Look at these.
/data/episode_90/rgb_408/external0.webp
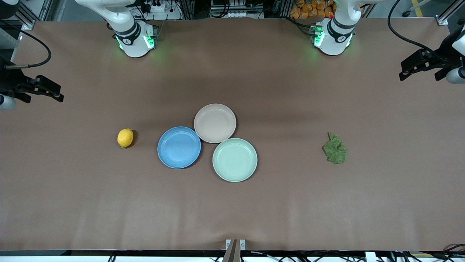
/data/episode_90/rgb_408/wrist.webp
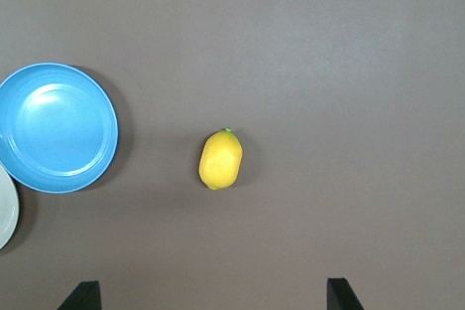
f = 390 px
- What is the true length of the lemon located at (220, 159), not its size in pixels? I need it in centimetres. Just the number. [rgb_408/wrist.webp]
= 9.2
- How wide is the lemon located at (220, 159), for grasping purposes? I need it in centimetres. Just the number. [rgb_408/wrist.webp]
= 5.8
